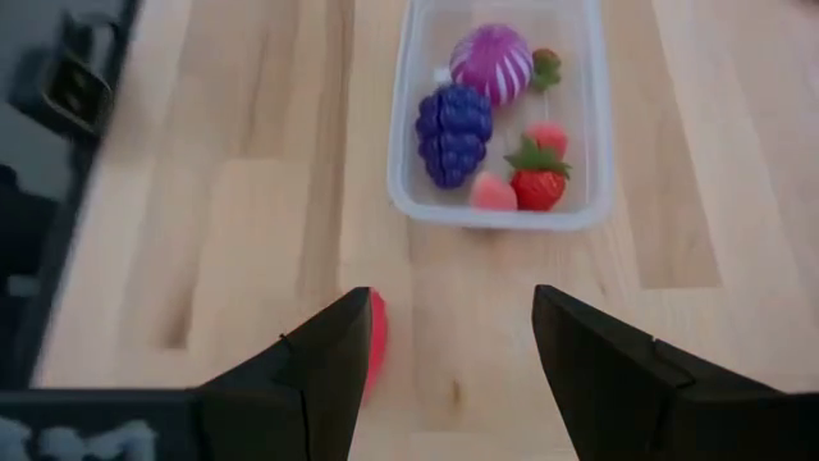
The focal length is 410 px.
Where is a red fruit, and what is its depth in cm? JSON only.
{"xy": [547, 133], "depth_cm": 25.5}
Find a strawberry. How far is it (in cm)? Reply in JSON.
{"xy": [541, 172], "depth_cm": 24.9}
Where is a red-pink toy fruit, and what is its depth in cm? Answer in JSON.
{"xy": [493, 196], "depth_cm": 24.3}
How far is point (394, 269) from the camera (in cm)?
26.2
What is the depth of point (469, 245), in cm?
26.4
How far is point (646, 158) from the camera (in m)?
0.28
